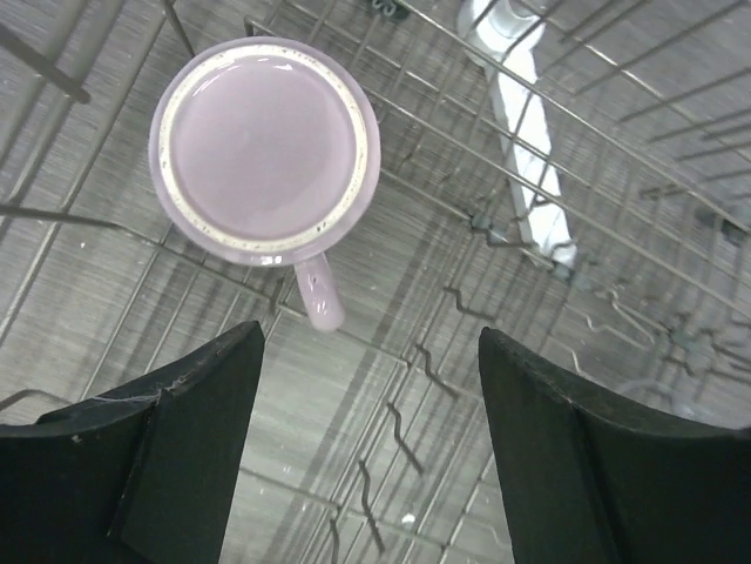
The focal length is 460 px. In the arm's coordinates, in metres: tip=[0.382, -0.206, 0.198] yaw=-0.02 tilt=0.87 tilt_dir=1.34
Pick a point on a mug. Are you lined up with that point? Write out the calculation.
Mug: pixel (264, 143)
Where the gripper would land if it went straight down: (335, 312)
Gap right in the picture: about -0.034 m
Gap up in the picture: about 0.077 m
Picture right, in the arm's axes = (cos(yaw), sin(yaw)) = (cos(-0.02), sin(-0.02)) = (1.000, -0.020)
Picture up, in the arm's axes = (-sin(yaw), cos(yaw)) = (0.020, 1.000)
Move = gap right * picture right + gap up * picture up = -0.034 * (1.000, -0.020) + 0.077 * (0.020, 1.000) = (-0.032, 0.078) m
Goal = tip + move = (0.382, -0.206) + (-0.032, 0.078) = (0.350, -0.128) m
Distance to move = sqrt((-0.032)^2 + 0.078^2) = 0.084 m
Lined up (within 0.02 m)? 0.084 >= 0.02, so no
